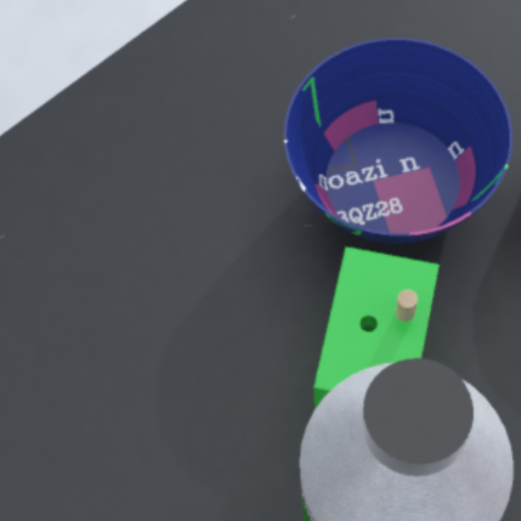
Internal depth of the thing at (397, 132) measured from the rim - 43 mm
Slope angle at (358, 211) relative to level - 0 deg
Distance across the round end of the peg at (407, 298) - 8 mm
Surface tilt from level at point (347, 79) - 69 deg
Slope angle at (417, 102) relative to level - 65 deg
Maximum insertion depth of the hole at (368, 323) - 13 mm
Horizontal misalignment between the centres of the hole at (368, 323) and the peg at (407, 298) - 16 mm
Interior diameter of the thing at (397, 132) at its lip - 96 mm
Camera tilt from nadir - 25 deg
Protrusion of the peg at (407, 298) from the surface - 15 mm
